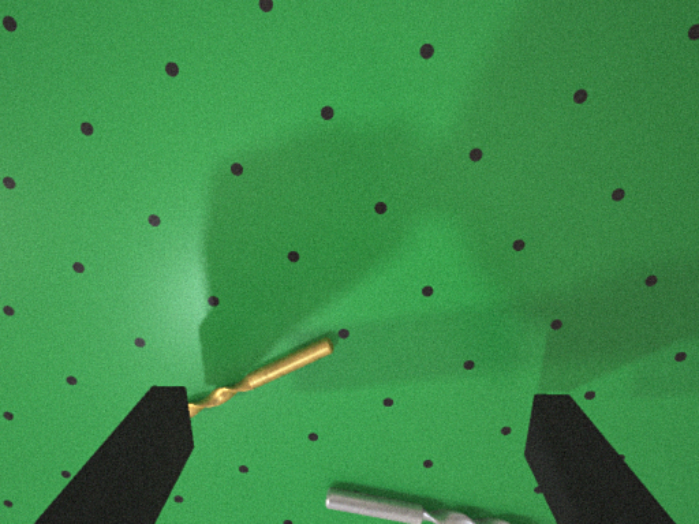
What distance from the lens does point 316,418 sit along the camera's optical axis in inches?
5.61

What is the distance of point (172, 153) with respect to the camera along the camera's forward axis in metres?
0.116

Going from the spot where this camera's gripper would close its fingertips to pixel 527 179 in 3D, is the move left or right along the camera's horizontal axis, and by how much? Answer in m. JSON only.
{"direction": "right", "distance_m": 0.046}

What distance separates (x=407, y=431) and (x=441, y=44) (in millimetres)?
118

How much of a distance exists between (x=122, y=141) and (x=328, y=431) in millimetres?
109

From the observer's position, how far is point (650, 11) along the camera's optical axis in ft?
0.334

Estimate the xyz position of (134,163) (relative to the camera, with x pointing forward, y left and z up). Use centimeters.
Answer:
(11.7, 5.9, 2.7)

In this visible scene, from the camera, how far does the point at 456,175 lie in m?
0.116

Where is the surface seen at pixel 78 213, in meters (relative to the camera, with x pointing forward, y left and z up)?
(0.122, 0.078, 0.014)

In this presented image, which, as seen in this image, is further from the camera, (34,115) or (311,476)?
(311,476)

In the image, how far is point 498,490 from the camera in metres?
0.150

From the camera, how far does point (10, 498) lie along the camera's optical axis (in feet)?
0.517

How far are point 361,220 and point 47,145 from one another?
0.088m

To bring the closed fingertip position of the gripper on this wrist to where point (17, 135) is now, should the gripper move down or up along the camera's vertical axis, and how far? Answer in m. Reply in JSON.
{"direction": "up", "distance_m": 0.079}

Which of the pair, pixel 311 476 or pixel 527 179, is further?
pixel 311 476

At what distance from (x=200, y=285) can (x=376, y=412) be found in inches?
2.76

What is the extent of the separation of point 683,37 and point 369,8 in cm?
7.7

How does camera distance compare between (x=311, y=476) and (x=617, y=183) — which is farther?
(x=311, y=476)

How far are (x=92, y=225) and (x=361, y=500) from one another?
124 mm

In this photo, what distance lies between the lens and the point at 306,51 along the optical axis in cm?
10.7

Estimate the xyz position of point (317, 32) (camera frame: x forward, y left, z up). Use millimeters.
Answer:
(105, 8, 57)

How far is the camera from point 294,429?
0.144 metres

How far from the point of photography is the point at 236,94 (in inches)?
4.34

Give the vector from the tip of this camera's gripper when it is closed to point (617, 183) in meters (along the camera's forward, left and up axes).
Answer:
(-0.003, -0.070, 0.066)

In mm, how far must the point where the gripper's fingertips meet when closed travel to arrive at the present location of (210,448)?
62
